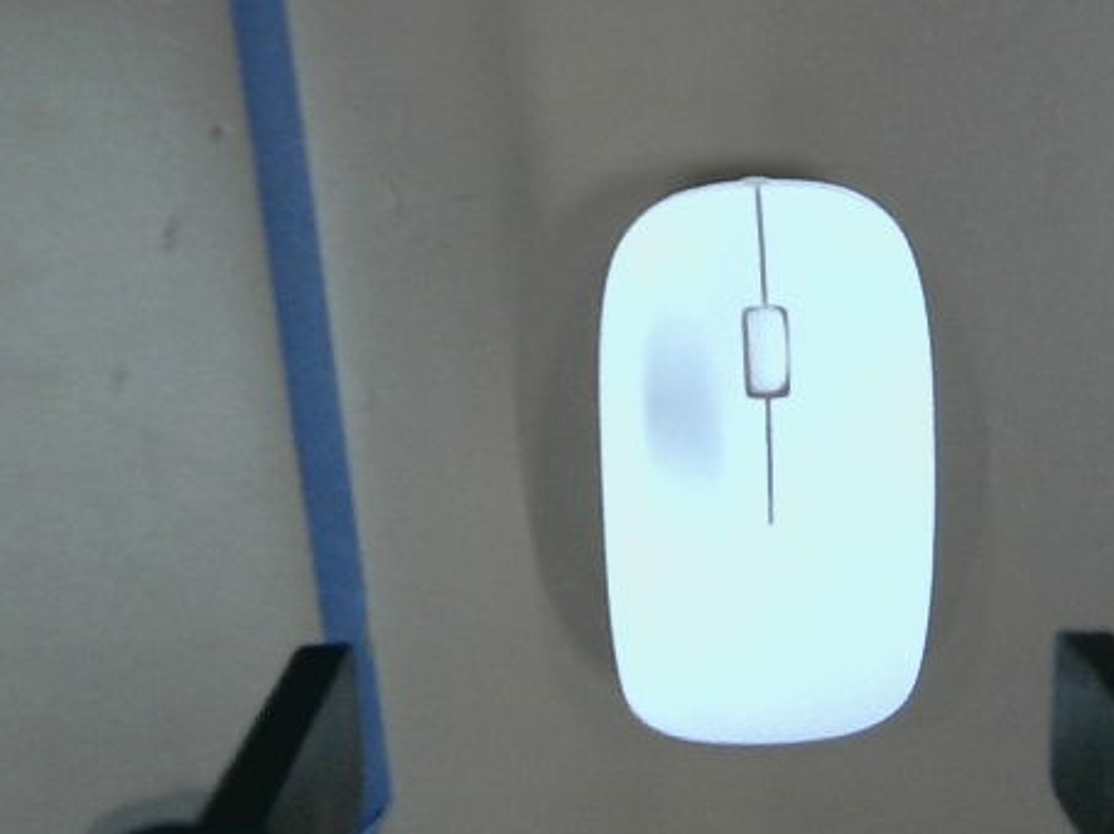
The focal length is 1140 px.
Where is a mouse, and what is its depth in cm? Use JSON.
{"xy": [764, 325], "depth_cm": 19.4}
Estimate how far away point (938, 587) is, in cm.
22.4
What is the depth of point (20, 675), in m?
0.235
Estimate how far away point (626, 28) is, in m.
0.197
